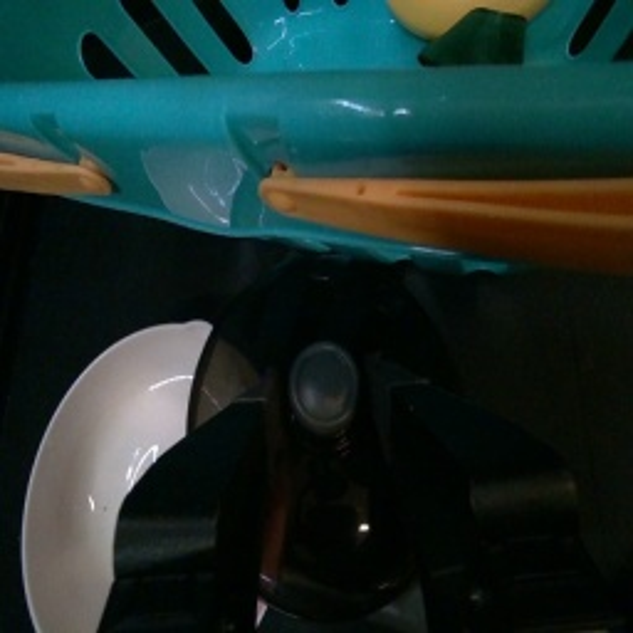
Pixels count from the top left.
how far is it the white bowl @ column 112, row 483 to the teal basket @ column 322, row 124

0.192m

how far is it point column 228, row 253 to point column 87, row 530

0.128m

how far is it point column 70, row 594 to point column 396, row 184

0.205m

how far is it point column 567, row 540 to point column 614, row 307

0.122m

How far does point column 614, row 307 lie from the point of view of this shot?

0.160m

